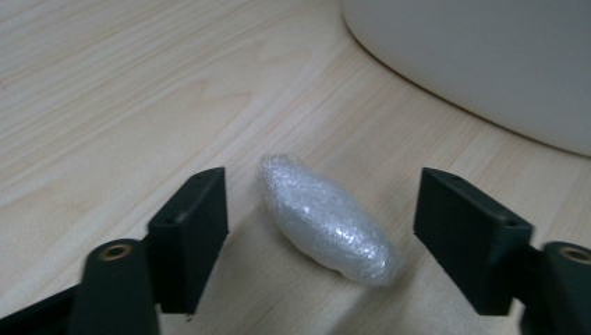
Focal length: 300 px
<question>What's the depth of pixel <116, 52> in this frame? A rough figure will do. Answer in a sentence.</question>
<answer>That's 6 inches.</answer>
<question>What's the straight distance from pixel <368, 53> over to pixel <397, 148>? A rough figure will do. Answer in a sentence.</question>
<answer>My estimate is 2 inches.</answer>
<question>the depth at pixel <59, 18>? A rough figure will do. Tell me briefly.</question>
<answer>About 6 inches from the camera.</answer>
